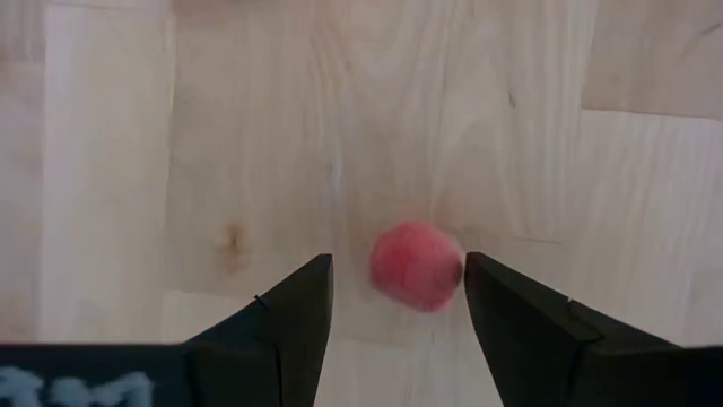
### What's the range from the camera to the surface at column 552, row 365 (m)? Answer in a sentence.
From the lens, the surface at column 552, row 365 is about 0.065m away.

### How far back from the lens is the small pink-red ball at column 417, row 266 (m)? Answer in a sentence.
The camera is separated from the small pink-red ball at column 417, row 266 by 0.120m.

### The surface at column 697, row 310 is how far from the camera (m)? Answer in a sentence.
The camera depth at the surface at column 697, row 310 is 0.127m.

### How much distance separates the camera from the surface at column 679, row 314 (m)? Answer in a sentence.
Measured from the camera, the surface at column 679, row 314 is 0.127m away.

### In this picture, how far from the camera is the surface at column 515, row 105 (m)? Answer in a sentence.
The range from the camera to the surface at column 515, row 105 is 0.123m.

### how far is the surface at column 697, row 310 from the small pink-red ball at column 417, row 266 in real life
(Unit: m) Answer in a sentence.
The vector from the small pink-red ball at column 417, row 266 to the surface at column 697, row 310 has a length of 0.101m.

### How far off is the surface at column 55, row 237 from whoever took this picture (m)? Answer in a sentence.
From the lens, the surface at column 55, row 237 is about 0.134m away.

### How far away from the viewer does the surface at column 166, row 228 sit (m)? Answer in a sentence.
The surface at column 166, row 228 is at a depth of 0.132m.

